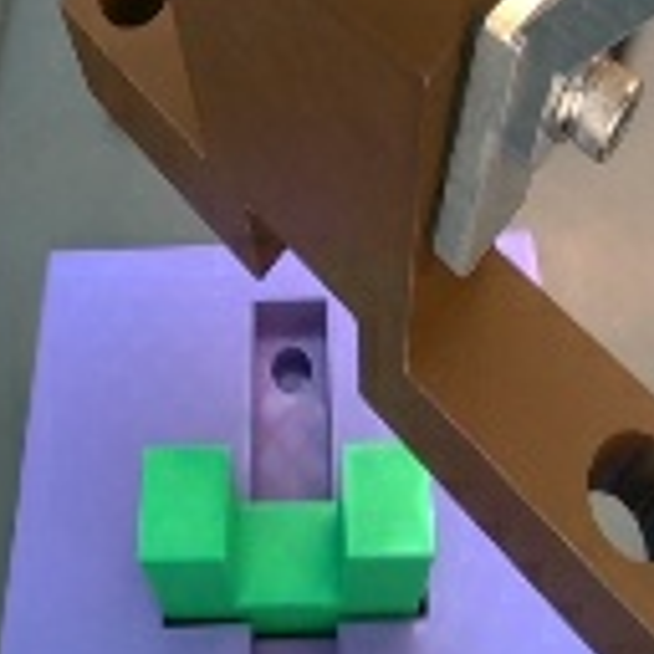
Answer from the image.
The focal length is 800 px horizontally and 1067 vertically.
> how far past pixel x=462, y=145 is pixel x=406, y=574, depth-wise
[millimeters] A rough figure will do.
153
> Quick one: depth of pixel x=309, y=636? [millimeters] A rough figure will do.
338
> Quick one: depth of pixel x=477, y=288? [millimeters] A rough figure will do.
190
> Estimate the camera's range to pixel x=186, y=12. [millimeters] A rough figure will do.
161
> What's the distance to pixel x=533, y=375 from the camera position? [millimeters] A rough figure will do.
182
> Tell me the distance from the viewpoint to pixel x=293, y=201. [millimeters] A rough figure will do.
173
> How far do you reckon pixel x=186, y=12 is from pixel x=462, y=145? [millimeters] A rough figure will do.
65
